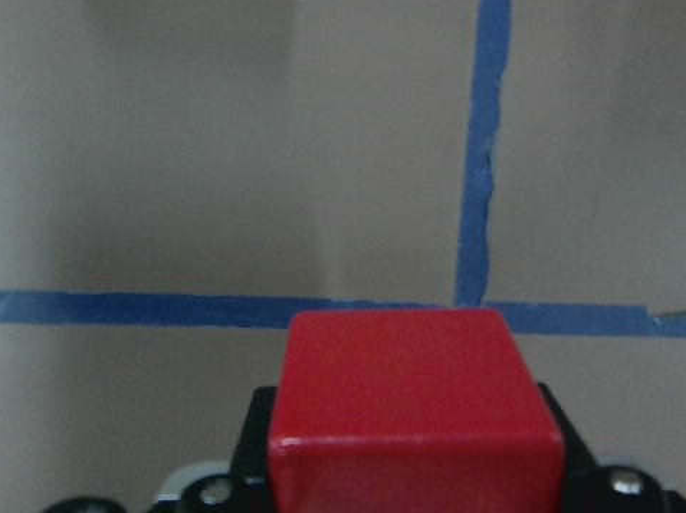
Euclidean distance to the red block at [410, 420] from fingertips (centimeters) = 4.8
